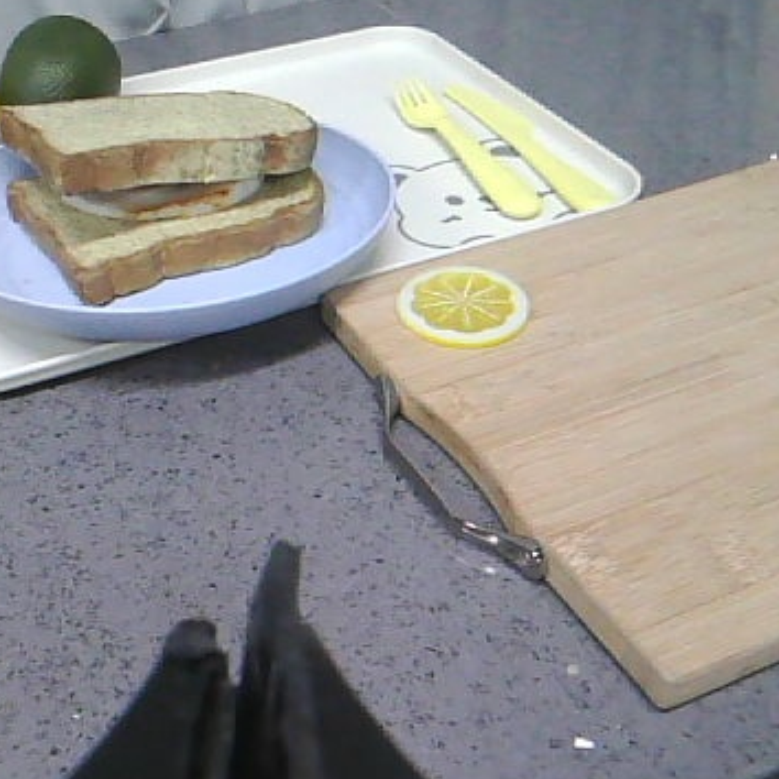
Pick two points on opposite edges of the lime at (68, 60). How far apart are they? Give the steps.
Actual size ≈ 6.4 cm
Edges: (5, 60), (119, 60)
Size in pixels = 119 − 5 = 114 px
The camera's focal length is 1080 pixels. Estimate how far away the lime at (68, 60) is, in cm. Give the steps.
Depth = focal length × actual size / size in pixels = 1080 × 6.4 / 114 = 60.6 cm
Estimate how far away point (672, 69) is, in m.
0.69
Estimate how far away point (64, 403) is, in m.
0.47
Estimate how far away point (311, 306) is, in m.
0.51
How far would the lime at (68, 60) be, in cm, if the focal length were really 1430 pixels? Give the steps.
Depth = focal length × actual size / size in pixels = 1430 × 6.4 / 114 = 80.3 cm
